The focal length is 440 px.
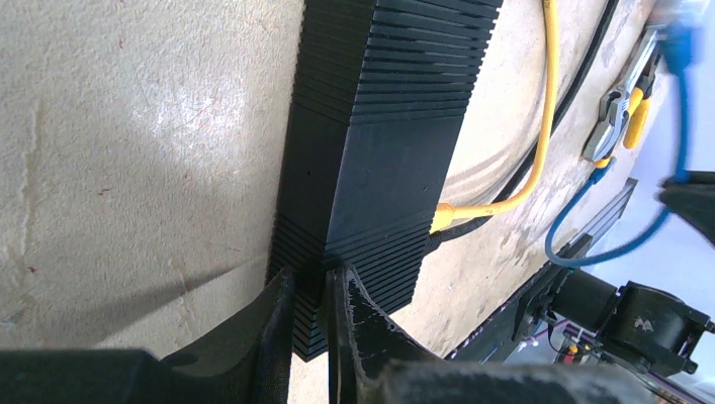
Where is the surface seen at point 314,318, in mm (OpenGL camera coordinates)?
(-15, -40, -150)

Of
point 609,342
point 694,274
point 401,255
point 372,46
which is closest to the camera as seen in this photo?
point 372,46

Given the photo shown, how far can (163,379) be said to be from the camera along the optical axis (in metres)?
0.04

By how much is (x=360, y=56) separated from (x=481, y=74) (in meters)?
0.12

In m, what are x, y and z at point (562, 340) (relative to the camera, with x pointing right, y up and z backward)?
(0.264, -0.179, -0.567)

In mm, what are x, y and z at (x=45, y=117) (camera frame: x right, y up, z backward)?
(-67, 18, -89)

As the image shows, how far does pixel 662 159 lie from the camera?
689mm

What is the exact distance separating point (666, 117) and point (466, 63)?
0.67 metres

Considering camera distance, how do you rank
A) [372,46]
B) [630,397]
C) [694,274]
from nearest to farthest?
[630,397], [372,46], [694,274]

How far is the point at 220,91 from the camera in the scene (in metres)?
0.12

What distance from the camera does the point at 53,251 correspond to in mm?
102

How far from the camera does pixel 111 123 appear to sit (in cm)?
9.9

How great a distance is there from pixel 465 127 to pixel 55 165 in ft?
0.61

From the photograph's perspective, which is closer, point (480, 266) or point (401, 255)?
point (401, 255)

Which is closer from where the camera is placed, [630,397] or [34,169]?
[630,397]

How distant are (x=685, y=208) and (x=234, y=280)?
0.23 meters

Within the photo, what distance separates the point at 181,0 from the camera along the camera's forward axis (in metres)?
0.10

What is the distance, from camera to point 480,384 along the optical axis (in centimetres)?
3.3

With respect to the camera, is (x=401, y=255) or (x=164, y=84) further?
(x=401, y=255)

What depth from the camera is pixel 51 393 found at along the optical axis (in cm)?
3.1

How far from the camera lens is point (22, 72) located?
0.08 m

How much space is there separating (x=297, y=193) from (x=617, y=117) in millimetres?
369
